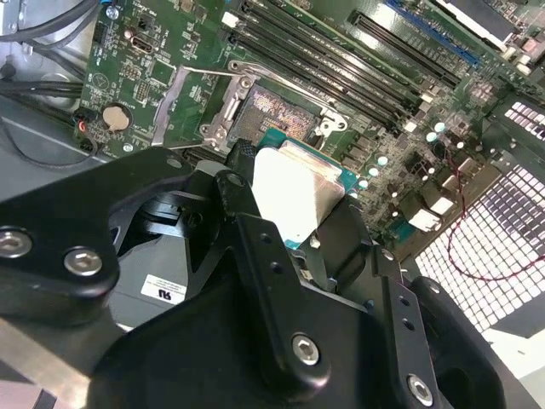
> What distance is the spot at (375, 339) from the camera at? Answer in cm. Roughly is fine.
8 centimeters, roughly.
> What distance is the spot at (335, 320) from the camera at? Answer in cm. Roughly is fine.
8 centimeters, roughly.
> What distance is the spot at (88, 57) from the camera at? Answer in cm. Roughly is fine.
24 centimeters, roughly.
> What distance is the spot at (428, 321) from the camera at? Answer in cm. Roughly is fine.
10 centimeters, roughly.
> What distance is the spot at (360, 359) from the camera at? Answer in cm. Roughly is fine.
7 centimeters, roughly.
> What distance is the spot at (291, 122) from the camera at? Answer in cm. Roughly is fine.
27 centimeters, roughly.
